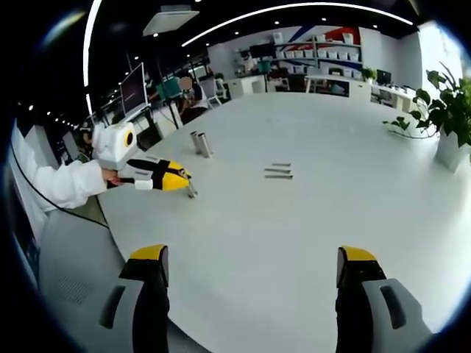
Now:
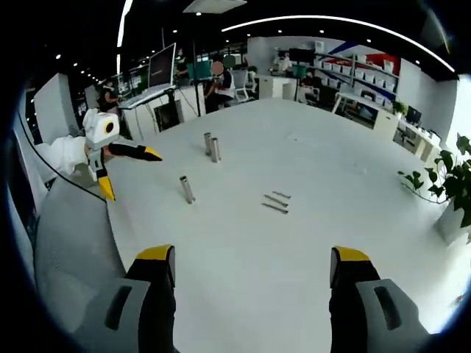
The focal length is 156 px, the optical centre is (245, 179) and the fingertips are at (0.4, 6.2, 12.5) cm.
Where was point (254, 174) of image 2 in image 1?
[248, 156]
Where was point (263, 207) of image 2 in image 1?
[266, 179]
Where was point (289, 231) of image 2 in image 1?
[296, 196]
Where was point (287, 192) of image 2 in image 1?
[286, 161]
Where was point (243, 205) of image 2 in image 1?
[246, 183]
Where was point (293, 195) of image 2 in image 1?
[292, 162]
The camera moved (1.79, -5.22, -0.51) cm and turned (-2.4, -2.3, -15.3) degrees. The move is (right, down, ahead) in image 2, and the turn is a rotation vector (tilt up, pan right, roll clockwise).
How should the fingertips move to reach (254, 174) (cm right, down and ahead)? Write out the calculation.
In image 1: (248, 156)
Lens distortion: small
Corrected for the turn = (248, 156) rotated by (2.4, 2.3, 15.3) degrees = (261, 152)
Shift in y = 152 − 174 = -22 px
Pixels from centre = 152 − 179 = -27 px
Depth = (focal length × move down − pixels from centre × move ahead) ÷ shift = (156 × (-5.22) − (-27) × (-0.51)) ÷ (-22) = (-814.32 − 13.77) ÷ (-22) = -828.09 ÷ (-22) = 37.6 cm
Right of the camera = (x − centre x) × depth ÷ focal length = (254 − 245) × 37.6 ÷ 156 = 2.2 cm
Down from the camera = (y − centre y) × depth ÷ focal length = (174 − 179) × 37.6 ÷ 156 = -1.2 cm
From the fingertips = (right, down, depth) − fingertips = (2.2, -1.2, 37.6) − (0.4, 6.2, 12.5) = (1.8, -7.4, 25.1) cm
Between the fingers? no
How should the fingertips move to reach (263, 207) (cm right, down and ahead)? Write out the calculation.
In image 1: (266, 179)
Lens distortion: small
Corrected for the turn = (266, 179) rotated by (2.4, 2.3, 15.3) degrees = (272, 179)
Shift in y = 179 − 207 = -28 px
Pixels from centre = 179 − 179 = 0 px
Depth = (focal length × move down − pixels from centre × move ahead) ÷ shift = (156 × (-5.22) − 0 × (-0.51)) ÷ (-28) = (-814.32 − 0) ÷ (-28) = -814.32 ÷ (-28) = 29.1 cm
Right of the camera = (x − centre x) × depth ÷ focal length = (263 − 245) × 29.1 ÷ 156 = 3.4 cm
Down from the camera = (y − centre y) × depth ÷ focal length = (207 − 179) × 29.1 ÷ 156 = 5.2 cm
From the fingertips = (right, down, depth) − fingertips = (3.4, 5.2, 29.1) − (0.4, 6.2, 12.5) = (3.0, -1.0, 16.6) cm
Between the fingers? no
